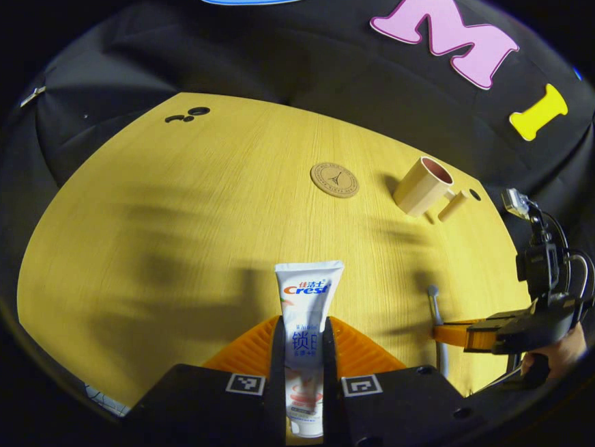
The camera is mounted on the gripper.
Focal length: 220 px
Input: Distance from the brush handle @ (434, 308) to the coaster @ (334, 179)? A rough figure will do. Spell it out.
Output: Twenty-nine centimetres
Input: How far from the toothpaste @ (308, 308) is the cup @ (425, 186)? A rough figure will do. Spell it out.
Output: Thirty-one centimetres
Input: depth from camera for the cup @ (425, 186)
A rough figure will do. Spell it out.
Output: Thirty-two centimetres
